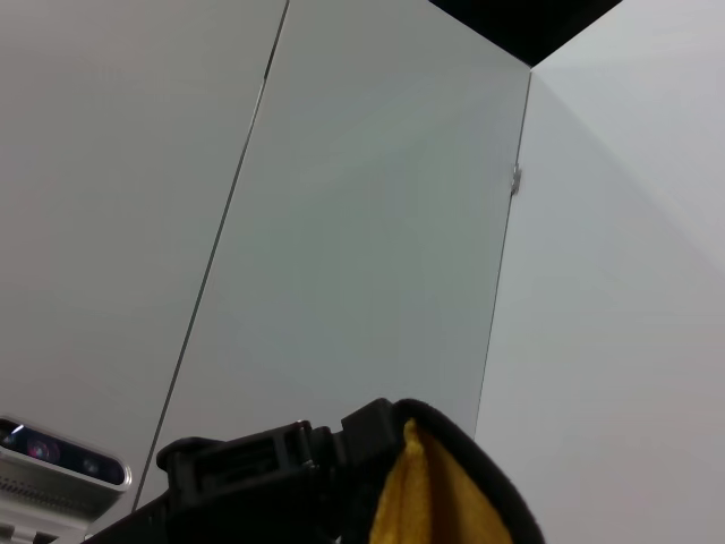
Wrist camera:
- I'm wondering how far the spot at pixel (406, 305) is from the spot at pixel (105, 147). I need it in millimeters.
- 401mm
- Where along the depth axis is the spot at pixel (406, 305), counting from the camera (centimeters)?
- 88.7cm
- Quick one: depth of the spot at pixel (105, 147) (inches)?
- 28.4in
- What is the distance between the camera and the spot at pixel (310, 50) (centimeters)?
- 88.9cm
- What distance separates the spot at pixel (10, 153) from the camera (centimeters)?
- 67.2cm
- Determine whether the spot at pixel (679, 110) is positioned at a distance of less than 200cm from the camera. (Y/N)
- Y
